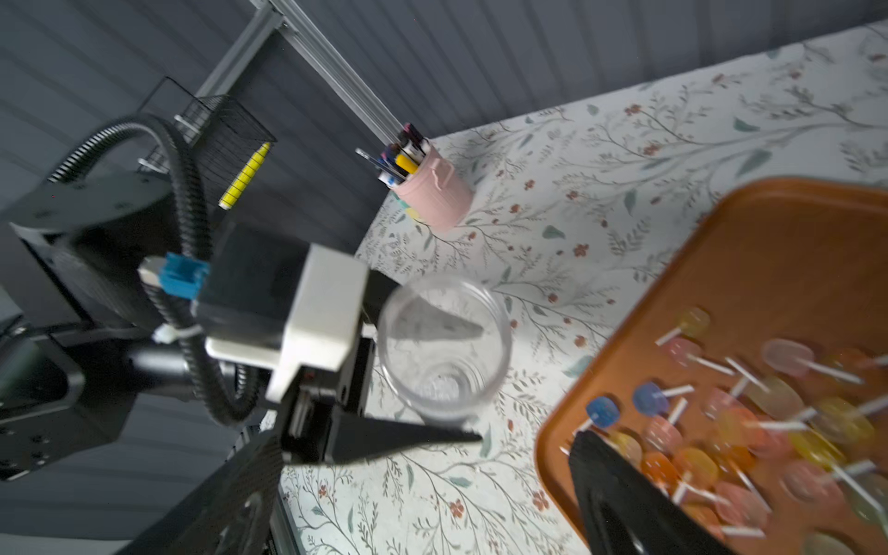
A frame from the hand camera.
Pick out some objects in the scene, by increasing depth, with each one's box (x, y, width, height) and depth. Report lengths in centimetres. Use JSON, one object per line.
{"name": "colorful lollipop", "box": [715, 482, 54, 47], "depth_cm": 19.3}
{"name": "colorful lollipop", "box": [746, 376, 58, 44], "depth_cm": 20.2}
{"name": "colorful lollipop", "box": [761, 339, 102, 45], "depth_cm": 20.6}
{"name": "colorful lollipop", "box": [701, 376, 49, 43], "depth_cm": 22.1}
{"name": "colorful lollipop", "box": [641, 452, 38, 43], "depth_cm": 22.7}
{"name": "colorful lollipop", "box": [643, 397, 45, 56], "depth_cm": 23.3}
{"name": "colorful lollipop", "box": [664, 337, 71, 39], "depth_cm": 24.5}
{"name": "colorful lollipop", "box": [632, 382, 62, 35], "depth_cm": 24.8}
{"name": "colorful lollipop", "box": [655, 307, 55, 39], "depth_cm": 25.1}
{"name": "colorful lollipop", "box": [577, 396, 43, 36], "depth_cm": 26.3}
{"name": "yellow marker", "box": [218, 143, 53, 67], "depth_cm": 48.4}
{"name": "pink pencil cup", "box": [393, 147, 79, 86], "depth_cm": 48.5}
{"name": "black wire basket", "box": [138, 77, 138, 146], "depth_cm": 58.4}

